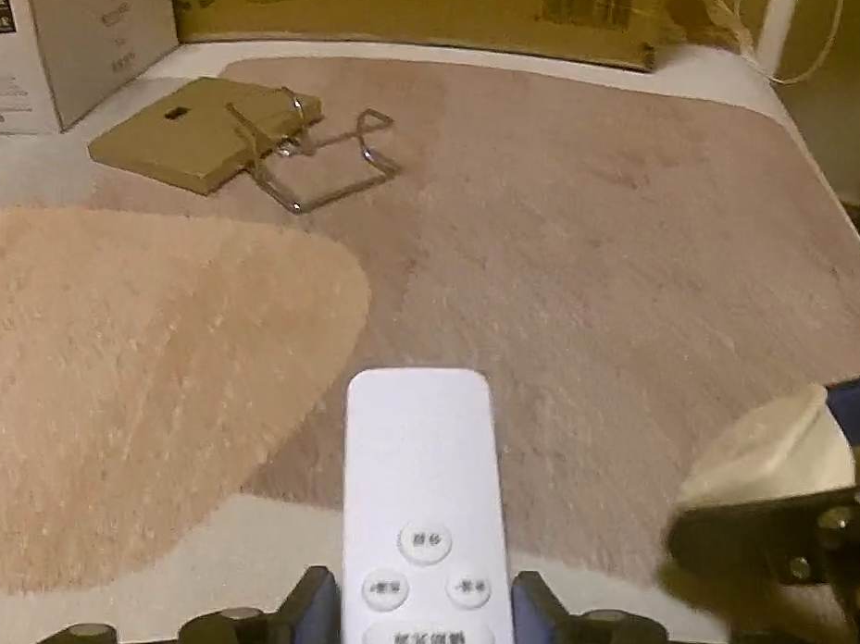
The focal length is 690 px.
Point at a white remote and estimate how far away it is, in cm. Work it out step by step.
Position in the image: (426, 588)
Edges: (342, 570), (506, 570)
Size in pixels = 506 - 342 = 164 px
Real size: about 3.6 cm
Depth = focal length * real size / size in pixels = 690 * 3.6 / 164 = 15.1 cm
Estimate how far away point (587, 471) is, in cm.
19.8
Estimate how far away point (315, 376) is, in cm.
21.5
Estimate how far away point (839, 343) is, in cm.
23.7
